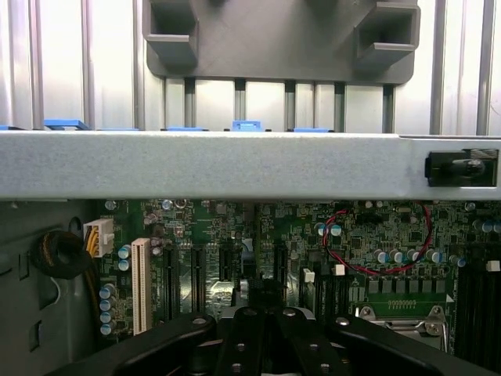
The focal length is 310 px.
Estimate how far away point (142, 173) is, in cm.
7.6
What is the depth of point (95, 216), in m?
0.228
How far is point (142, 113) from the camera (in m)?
0.243
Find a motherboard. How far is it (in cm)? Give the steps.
Pixel: (206, 247)
Edge pixels: (100, 274), (460, 277)
Apparent span = sqrt((460 - 100)^2 + (277 - 274)^2) = 360 px
Actual span: about 27.4 cm
Depth = focal length * actual span / apparent span = 310 * 27.4 / 360 = 23.6 cm
